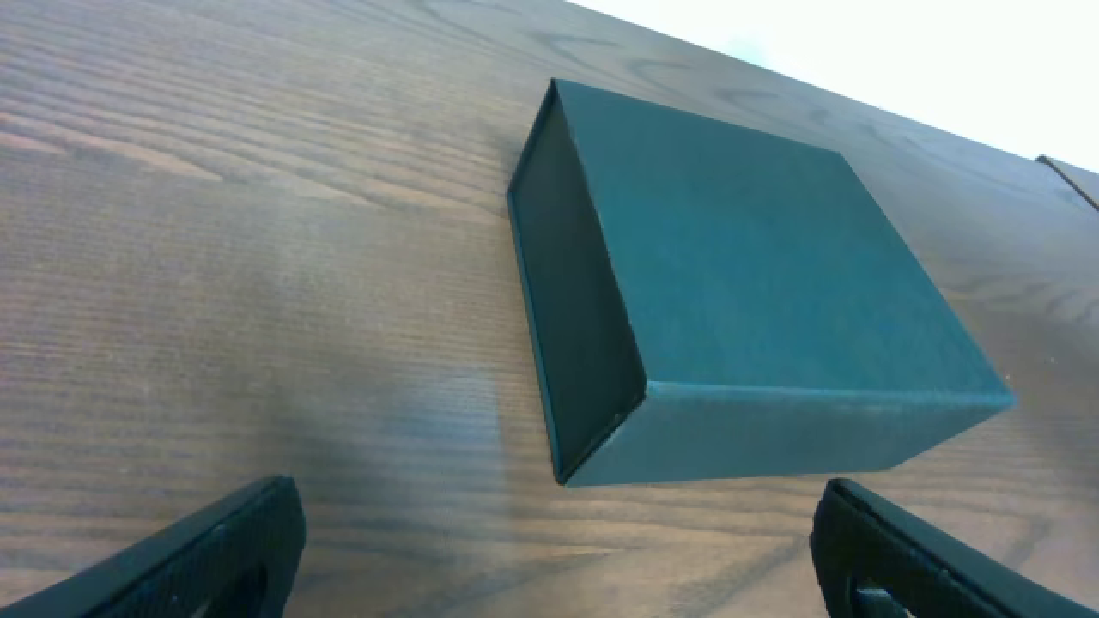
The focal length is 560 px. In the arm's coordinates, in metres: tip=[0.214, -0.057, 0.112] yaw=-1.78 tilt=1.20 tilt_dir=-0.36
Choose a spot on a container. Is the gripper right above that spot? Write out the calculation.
Container: at (754, 309)
Spot straight below the gripper: below the picture
Gap right in the picture ≈ 0.102 m
Gap up in the picture ≈ 0.110 m
Picture right, in the arm's axes = (cos(yaw), sin(yaw)) = (cos(-1.78), sin(-1.78)) = (-0.208, -0.978)
Picture up, in the arm's axes = (-sin(yaw), cos(yaw)) = (0.978, -0.208)
Move = gap right × picture right + gap up × picture up = 0.102 × (-0.208, -0.978) + 0.110 × (0.978, -0.208) = (0.086, -0.123) m
Goal = tip + move = (0.214, -0.057) + (0.086, -0.123) = (0.300, -0.180) m
Distance to move = √(0.086² + (-0.123)²) = 0.150 m
Lined up (within 0.02 m)? 0.150 ≥ 0.02, so no
